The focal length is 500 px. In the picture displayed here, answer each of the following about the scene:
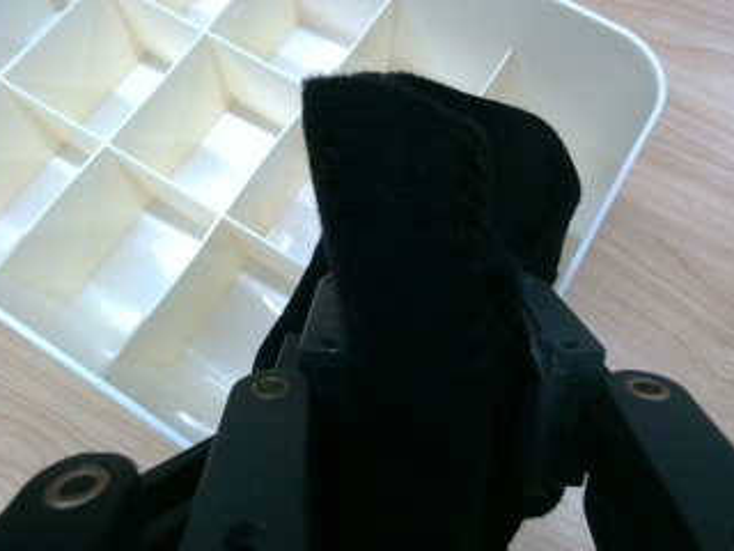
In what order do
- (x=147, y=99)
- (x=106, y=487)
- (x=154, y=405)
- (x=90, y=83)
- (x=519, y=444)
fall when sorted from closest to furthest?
(x=106, y=487), (x=519, y=444), (x=154, y=405), (x=147, y=99), (x=90, y=83)

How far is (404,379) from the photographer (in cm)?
6.5

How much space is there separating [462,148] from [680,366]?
0.209 metres

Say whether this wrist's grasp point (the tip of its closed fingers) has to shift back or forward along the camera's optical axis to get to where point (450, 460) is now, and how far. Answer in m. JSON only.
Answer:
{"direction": "back", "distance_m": 0.044}

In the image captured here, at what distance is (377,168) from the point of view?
2.37 inches

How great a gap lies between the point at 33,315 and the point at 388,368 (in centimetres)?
15.9

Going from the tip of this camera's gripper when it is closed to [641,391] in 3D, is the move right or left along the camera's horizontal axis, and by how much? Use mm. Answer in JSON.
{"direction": "right", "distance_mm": 26}

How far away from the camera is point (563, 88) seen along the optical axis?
206mm

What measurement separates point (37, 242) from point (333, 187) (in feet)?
0.582

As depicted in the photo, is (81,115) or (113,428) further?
(81,115)

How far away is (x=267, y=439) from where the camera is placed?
0.199 feet

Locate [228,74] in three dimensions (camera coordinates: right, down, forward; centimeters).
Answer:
(-6.3, -9.1, 22.9)

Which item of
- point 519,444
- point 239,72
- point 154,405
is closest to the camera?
point 519,444

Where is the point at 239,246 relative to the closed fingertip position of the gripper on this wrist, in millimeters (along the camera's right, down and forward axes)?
(-66, -19, 101)

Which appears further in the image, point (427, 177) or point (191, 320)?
point (191, 320)

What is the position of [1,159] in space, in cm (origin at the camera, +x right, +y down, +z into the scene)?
(-16.2, -5.1, 22.5)

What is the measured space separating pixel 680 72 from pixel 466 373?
10.91 inches

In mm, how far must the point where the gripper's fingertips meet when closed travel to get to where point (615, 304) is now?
152

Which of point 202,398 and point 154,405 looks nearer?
point 154,405

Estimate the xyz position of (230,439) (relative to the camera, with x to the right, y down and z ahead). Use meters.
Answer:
(-0.016, 0.020, 0.061)

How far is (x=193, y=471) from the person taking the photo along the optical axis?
6.9 cm

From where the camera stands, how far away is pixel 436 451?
6.7cm

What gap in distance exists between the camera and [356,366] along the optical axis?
66 mm

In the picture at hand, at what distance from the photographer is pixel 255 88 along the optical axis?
0.740 feet

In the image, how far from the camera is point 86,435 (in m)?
0.214
